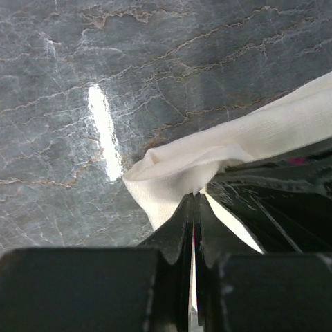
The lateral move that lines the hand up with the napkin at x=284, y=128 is 5.1 cm right.
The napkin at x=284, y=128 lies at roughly 15.4 cm from the camera.
